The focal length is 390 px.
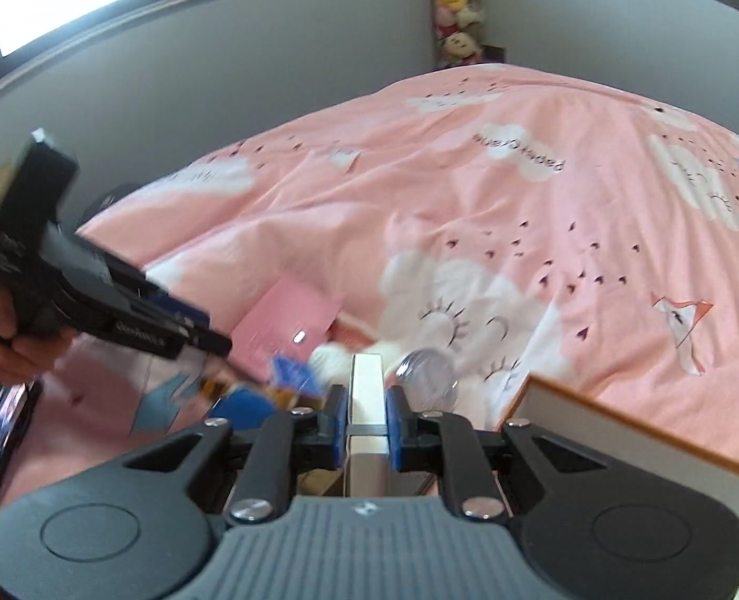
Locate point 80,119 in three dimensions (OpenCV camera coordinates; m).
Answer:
(-0.920, -0.576, 0.911)

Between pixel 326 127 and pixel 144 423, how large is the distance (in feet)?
2.134

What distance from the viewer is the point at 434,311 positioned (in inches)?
15.46

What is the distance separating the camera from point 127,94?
0.986 meters

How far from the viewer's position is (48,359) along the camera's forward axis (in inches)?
7.56

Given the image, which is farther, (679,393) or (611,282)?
(611,282)

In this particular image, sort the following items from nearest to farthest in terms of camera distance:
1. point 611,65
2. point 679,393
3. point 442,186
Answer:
point 679,393 < point 442,186 < point 611,65

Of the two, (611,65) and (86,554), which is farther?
(611,65)

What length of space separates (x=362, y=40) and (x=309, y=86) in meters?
0.376

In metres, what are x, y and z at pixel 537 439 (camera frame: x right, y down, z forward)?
(0.038, 0.032, 0.081)

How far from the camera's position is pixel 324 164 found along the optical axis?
558 millimetres

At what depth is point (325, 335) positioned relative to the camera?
35.2cm

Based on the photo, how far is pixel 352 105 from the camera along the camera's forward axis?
2.717ft

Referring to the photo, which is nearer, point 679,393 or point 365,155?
point 679,393

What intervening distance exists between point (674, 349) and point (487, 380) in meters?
0.199

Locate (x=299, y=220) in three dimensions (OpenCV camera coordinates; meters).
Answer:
(-0.076, -0.086, 0.422)

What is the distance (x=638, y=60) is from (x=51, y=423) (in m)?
2.209

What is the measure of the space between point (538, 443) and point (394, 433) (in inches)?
1.43

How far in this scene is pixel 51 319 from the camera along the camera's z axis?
0.182 meters

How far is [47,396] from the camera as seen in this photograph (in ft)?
0.796

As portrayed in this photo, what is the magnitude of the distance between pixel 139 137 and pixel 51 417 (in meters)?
1.196

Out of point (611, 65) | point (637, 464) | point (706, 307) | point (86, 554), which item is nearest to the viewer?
point (86, 554)

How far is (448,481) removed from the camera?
2.49 inches
